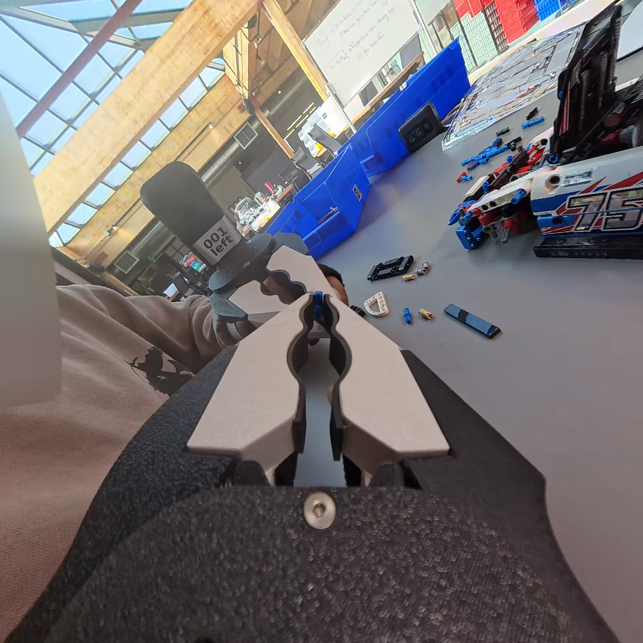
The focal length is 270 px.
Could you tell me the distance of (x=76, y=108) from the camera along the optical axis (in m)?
4.543

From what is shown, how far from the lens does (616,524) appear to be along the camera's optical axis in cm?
9.2

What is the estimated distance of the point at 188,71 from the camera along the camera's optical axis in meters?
4.056

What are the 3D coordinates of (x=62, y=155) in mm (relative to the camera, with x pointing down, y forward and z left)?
(-2489, 4039, 3873)

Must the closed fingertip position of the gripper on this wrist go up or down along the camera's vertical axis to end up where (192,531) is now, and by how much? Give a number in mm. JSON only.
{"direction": "down", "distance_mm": 51}

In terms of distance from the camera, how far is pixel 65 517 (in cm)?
14.9

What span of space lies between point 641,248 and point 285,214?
668mm

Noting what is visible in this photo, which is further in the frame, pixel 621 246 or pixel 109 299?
pixel 109 299

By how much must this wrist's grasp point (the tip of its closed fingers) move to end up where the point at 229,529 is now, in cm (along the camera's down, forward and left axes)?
(5.1, -10.6, 1.6)

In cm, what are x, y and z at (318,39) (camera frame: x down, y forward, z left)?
(-248.9, 237.7, 2.5)

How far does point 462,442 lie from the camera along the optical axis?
0.214 feet

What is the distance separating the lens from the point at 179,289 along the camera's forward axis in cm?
432.6

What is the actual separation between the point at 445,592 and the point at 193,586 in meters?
0.038

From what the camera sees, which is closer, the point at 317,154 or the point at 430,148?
the point at 430,148

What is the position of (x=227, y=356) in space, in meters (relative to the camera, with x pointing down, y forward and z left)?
(0.012, 0.091, 0.032)

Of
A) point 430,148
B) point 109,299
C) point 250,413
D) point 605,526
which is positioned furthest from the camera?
point 430,148

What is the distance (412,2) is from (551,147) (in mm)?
3444

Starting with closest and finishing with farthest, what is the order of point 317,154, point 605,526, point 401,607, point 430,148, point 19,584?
point 401,607, point 605,526, point 19,584, point 430,148, point 317,154

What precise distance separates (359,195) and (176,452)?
624mm

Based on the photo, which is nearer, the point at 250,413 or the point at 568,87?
the point at 250,413

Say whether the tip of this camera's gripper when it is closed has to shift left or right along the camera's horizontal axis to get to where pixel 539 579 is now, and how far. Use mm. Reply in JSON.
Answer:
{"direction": "right", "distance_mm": 36}

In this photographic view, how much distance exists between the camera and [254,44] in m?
4.825

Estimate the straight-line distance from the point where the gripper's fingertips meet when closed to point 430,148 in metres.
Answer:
0.549

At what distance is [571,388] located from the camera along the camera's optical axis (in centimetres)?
12.6

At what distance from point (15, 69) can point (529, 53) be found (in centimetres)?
663.7

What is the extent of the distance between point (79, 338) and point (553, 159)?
0.410 meters

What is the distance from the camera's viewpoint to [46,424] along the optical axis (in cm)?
18.1
